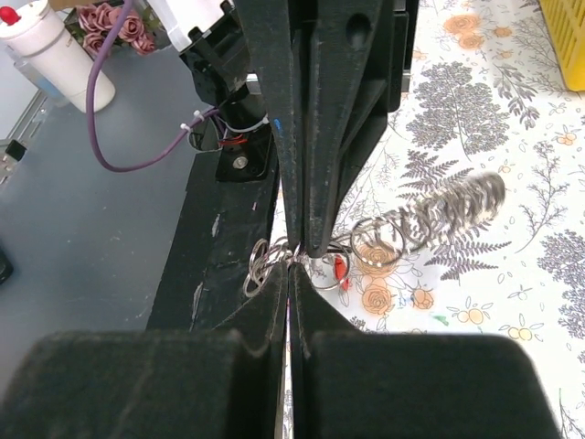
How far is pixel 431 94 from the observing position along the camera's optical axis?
1.428 ft

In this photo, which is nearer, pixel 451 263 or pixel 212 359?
pixel 212 359

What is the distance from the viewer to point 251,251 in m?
0.395

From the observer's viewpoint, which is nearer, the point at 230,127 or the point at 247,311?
the point at 247,311

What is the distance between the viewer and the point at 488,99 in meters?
0.408

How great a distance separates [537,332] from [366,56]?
0.274 metres

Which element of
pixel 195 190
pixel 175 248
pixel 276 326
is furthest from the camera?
pixel 195 190

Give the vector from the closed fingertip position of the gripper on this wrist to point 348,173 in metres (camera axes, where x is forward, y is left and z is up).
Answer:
(0.005, -0.025, 0.041)

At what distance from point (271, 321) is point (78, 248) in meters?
0.487

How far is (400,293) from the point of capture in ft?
1.070

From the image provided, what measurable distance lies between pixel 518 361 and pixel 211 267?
0.386 meters

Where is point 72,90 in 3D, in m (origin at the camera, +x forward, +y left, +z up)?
(0.601, 0.372, 0.226)

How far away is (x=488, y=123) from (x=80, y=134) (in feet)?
2.072

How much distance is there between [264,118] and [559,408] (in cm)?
41.4

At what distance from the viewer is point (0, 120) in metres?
0.700

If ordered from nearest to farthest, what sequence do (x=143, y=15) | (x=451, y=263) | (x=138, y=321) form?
(x=451, y=263), (x=138, y=321), (x=143, y=15)

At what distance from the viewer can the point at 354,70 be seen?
0.117 meters

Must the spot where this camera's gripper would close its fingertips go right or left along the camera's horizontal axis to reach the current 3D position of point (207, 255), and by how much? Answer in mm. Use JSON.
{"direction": "left", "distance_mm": 96}

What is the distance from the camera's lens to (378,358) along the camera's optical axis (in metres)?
0.032

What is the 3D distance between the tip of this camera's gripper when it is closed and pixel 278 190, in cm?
28.8

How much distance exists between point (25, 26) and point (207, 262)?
45.3 centimetres

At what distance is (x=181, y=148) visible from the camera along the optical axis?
20.54 inches

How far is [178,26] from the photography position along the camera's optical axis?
13.98 inches

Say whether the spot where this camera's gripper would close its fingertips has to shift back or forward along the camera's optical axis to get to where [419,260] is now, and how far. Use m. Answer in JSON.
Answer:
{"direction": "forward", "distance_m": 0.188}

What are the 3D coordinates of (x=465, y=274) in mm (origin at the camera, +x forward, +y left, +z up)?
(318, -154, -46)

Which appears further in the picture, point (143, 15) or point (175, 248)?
point (143, 15)

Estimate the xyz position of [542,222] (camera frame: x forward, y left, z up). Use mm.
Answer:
(321, -226, 1)
